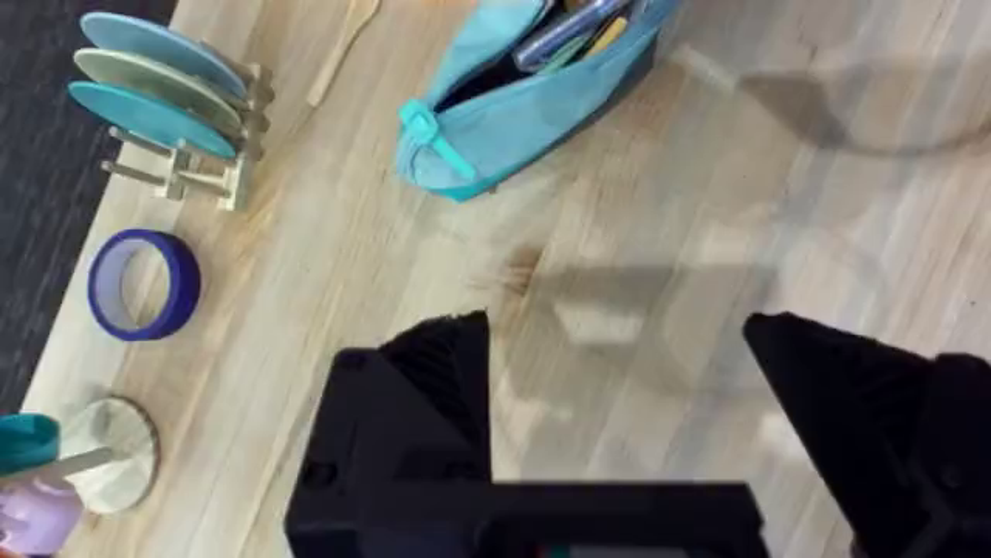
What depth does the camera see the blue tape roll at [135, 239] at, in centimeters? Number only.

48.9

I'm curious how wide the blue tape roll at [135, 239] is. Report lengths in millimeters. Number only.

101

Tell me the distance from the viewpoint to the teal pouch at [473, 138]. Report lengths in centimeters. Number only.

36.7

